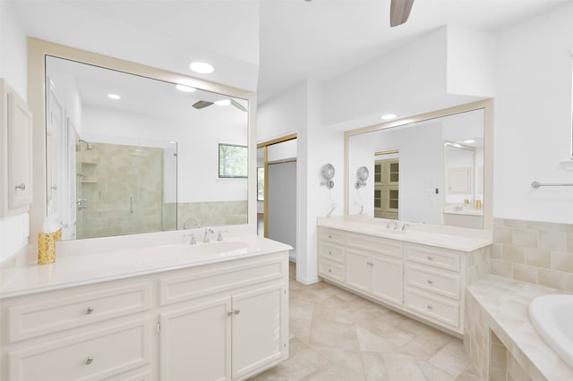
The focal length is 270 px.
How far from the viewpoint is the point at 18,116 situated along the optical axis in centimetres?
125

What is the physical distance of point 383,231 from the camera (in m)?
3.26

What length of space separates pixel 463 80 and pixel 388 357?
2452 mm

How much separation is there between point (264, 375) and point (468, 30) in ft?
11.0

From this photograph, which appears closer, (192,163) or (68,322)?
(68,322)

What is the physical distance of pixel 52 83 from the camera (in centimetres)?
173

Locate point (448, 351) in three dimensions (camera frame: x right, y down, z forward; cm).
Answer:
(134, 133, 222)

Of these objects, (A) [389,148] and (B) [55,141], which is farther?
(A) [389,148]

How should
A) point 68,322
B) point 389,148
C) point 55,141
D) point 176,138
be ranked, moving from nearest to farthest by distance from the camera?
1. point 68,322
2. point 55,141
3. point 176,138
4. point 389,148

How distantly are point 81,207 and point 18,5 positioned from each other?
1158 mm

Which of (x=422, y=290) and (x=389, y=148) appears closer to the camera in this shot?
(x=422, y=290)

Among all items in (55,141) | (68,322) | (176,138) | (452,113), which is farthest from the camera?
(452,113)

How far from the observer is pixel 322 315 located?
2830mm

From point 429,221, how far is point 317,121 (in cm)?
190

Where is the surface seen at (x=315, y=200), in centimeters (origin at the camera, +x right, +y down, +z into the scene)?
(40, 14, 373)

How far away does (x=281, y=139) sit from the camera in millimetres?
4297

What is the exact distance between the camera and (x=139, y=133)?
6.81 feet

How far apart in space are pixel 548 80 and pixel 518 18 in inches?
23.9

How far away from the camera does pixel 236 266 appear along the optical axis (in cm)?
175

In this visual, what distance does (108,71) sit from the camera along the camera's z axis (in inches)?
74.8

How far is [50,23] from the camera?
151cm

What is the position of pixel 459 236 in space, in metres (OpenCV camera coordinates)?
(1.78, 0.47, 2.76)

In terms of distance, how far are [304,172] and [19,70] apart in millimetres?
2813
